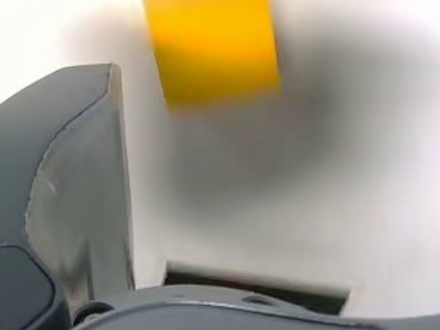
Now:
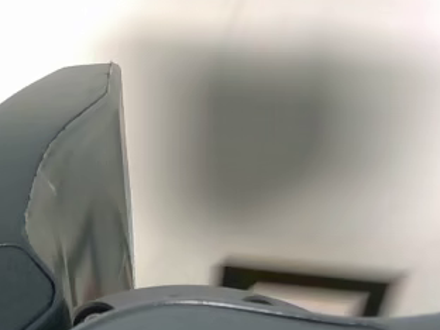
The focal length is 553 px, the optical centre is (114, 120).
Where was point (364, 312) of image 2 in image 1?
hidden
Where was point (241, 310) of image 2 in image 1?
on the gripper
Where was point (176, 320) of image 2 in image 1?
on the gripper
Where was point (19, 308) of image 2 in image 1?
on the gripper
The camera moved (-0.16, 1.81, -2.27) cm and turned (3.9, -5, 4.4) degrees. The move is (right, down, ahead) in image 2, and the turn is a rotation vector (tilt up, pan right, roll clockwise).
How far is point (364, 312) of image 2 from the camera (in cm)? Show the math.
Match in image 1: hidden, so can't triangulate
Depth by eye ≈ 30.2 cm
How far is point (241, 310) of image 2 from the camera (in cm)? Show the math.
Match in image 1: it moves with the camera, so can't triangulate
Depth by eye ≈ 6.1 cm
